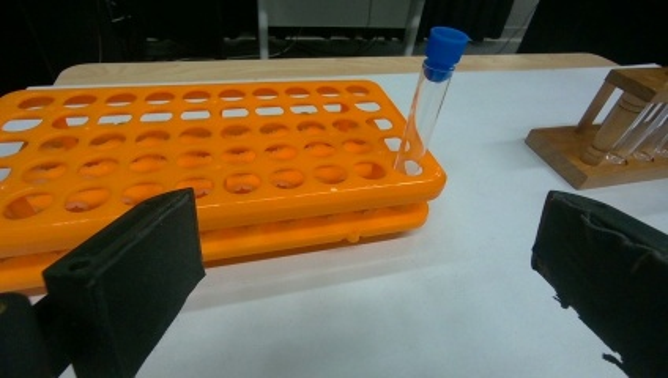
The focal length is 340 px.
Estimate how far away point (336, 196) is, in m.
0.17
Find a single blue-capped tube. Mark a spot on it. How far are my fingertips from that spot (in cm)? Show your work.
Where the fingertips would meet: at (363, 212), depth: about 11.4 cm
Single blue-capped tube: at (426, 98), depth: about 16.3 cm
Forward = object depth - fingertip depth = 16.3 - 11.4 = 4.9 cm
Right of the fingertips: about 3.4 cm
Down from the fingertips: about -5.1 cm
Straight-line distance = sqrt(forward^2 + right^2 + down^2) = sqrt(4.9^2 + 3.4^2 + (-5.1)^2) = 7.8 cm
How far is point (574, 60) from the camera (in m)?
0.56
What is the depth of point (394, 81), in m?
0.39
